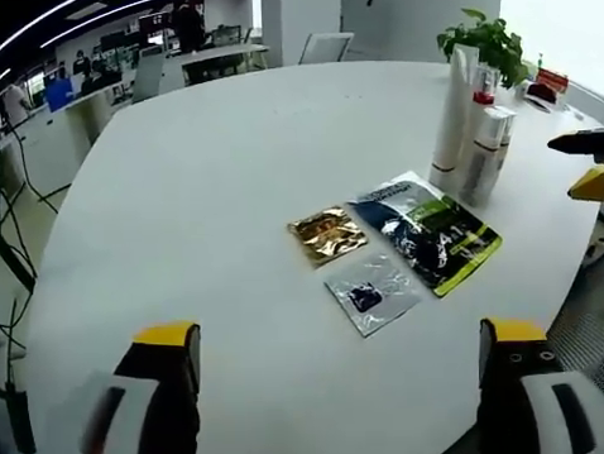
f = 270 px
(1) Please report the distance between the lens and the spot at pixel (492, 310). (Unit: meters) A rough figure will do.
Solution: About 0.19 meters.
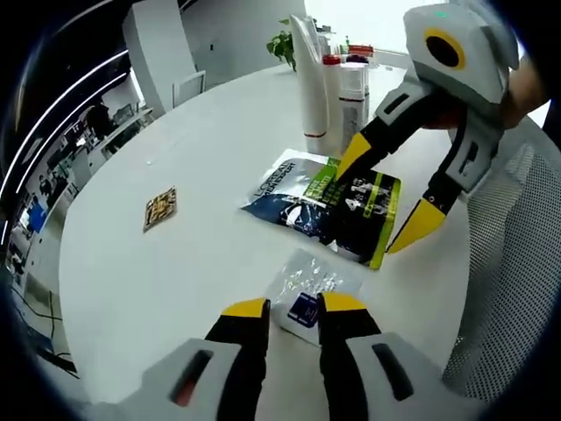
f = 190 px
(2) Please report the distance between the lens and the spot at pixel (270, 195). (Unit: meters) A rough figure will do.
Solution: About 0.20 meters.
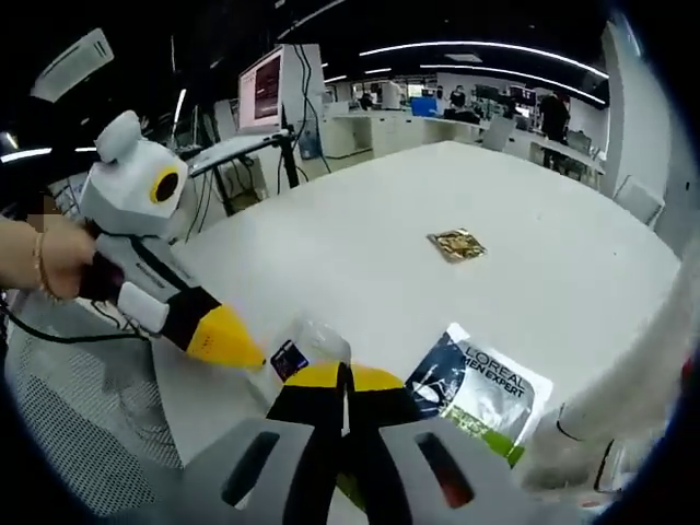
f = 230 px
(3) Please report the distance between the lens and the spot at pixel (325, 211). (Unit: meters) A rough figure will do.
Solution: About 0.39 meters.
